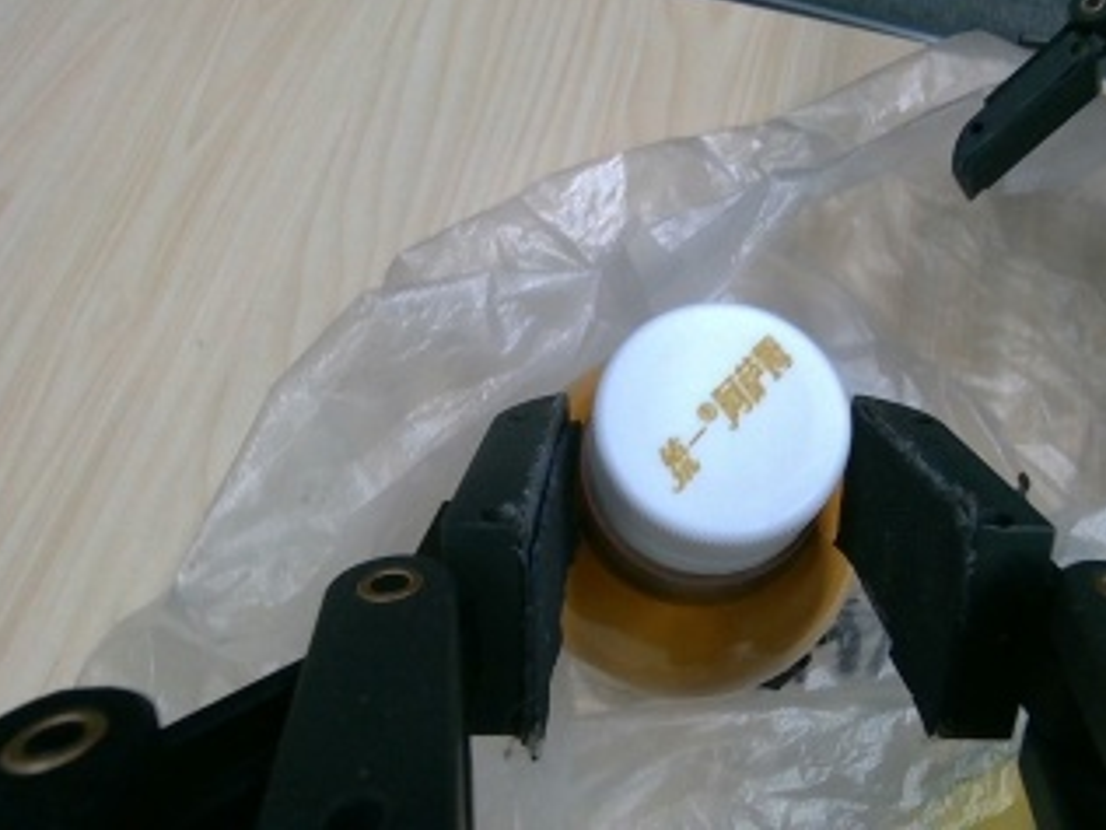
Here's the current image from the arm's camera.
[request] Please report the distance between the lens and the white cap.
A. 0.8 inches B. 3.1 inches C. 1.6 inches D. 0.4 inches
[reply] B
[request] How far should the jaws open to grab the white cap?
A. 1.7 inches B. 1.0 inches
[reply] B
